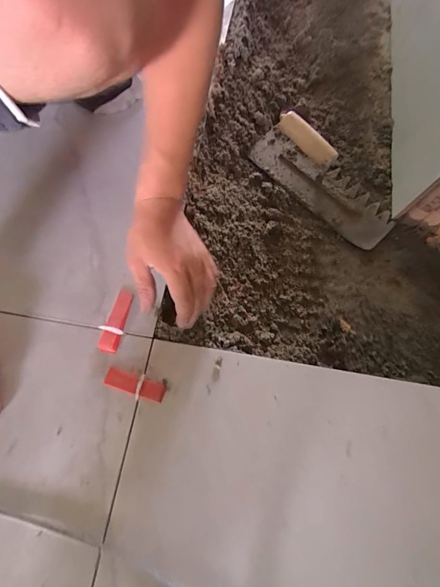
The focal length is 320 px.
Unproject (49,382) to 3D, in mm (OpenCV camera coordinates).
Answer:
(-210, 109, 396)

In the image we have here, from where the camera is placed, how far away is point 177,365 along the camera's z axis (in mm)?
403

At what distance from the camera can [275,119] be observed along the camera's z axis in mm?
626

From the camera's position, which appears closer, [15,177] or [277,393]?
[277,393]

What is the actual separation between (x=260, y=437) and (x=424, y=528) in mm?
191

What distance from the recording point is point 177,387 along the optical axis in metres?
0.394

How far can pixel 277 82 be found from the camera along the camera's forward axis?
0.646 meters

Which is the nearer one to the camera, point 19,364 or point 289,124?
point 19,364

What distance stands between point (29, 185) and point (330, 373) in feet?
1.712

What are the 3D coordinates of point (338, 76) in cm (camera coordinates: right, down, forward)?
(24.8, -45.5, 67.6)

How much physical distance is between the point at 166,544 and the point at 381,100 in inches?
33.03

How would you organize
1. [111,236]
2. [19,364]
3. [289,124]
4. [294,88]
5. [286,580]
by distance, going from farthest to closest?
[294,88] → [289,124] → [111,236] → [19,364] → [286,580]

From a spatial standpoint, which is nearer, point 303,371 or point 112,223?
point 303,371

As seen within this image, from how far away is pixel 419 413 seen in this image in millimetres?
387

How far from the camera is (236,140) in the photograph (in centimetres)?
57.3

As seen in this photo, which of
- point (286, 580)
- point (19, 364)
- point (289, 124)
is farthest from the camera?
point (289, 124)

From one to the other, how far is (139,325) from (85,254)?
0.448 feet

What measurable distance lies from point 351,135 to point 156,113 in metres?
0.452

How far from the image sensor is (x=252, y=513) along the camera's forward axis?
0.342 meters

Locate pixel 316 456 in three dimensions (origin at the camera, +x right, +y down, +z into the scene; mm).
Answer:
(109, 185, 366)

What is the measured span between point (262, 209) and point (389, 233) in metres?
0.224

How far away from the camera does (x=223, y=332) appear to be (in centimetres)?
43.9

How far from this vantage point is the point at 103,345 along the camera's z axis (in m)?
0.397
